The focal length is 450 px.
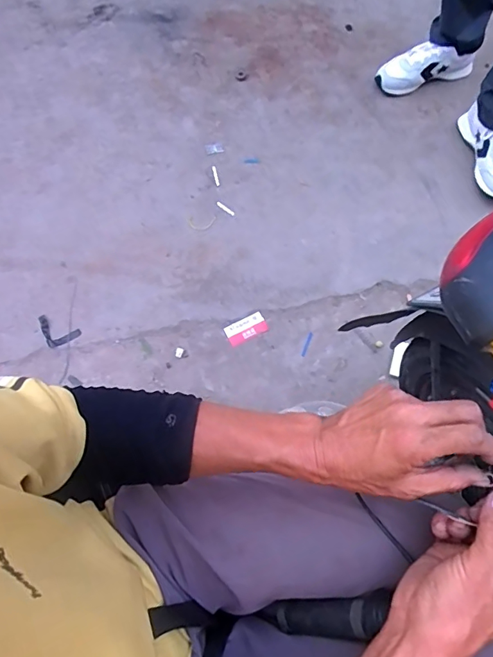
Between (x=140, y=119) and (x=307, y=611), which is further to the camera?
(x=140, y=119)

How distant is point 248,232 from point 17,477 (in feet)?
2.757

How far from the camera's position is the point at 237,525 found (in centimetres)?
44.7

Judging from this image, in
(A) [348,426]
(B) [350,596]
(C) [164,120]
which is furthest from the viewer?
(C) [164,120]

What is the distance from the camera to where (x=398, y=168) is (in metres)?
1.106

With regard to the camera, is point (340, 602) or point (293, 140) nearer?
point (340, 602)

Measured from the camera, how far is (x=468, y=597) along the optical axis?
12.65 inches

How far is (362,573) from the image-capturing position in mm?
438

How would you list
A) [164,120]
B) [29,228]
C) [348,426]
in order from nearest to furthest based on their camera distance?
1. [348,426]
2. [29,228]
3. [164,120]

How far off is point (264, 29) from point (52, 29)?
0.593 m

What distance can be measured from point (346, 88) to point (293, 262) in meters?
0.532

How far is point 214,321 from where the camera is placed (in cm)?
99.9

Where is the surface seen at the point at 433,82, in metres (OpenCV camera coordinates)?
(0.500, -0.658, 1.207)

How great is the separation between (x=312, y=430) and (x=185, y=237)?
751mm

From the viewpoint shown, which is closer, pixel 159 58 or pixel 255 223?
pixel 255 223

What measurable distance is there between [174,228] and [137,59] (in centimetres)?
54.7

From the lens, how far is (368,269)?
1028 millimetres

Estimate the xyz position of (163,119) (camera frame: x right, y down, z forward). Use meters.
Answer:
(-0.217, -0.547, 1.177)

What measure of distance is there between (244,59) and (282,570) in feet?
4.106

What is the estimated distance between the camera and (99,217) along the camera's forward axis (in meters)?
1.074

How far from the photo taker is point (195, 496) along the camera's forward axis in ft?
1.583

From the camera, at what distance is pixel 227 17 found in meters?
1.320

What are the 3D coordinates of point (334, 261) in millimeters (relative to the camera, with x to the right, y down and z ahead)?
(203, -155, 1046)
